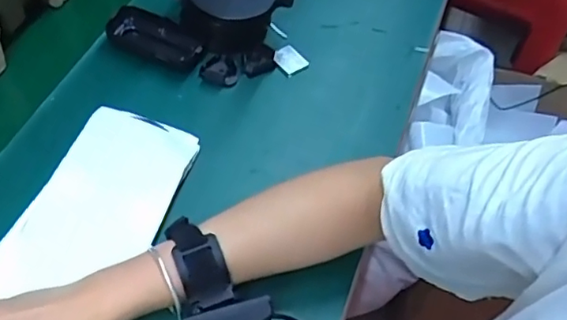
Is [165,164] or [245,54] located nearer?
[165,164]

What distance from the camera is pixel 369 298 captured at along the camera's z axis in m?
1.006

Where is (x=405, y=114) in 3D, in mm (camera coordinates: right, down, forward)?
(126, -49, 613)

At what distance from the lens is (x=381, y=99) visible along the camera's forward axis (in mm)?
633

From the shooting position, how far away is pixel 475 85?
93.0 cm

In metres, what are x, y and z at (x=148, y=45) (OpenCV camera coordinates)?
(-0.148, -0.126, 0.601)

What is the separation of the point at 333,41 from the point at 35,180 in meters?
0.365

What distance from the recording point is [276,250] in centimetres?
43.1

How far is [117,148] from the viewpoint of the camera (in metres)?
0.513

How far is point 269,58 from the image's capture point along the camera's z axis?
0.613 m

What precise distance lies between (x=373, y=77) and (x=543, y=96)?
67.3cm

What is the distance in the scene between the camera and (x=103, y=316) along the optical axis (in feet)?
1.267

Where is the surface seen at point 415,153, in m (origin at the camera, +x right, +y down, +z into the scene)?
(0.091, -0.005, 0.414)

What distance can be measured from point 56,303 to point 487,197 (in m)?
0.284

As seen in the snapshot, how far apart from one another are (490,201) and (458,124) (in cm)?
57.1

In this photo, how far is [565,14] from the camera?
125.2 centimetres

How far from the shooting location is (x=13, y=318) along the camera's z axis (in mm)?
366

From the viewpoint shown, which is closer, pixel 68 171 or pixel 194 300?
pixel 194 300

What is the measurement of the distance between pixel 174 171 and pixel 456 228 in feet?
0.892

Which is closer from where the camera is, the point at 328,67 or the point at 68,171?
the point at 68,171

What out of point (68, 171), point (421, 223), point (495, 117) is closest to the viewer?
point (421, 223)

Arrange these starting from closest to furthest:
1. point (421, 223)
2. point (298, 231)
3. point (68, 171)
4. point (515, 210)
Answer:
point (515, 210) < point (421, 223) < point (298, 231) < point (68, 171)

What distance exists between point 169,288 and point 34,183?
22.2cm
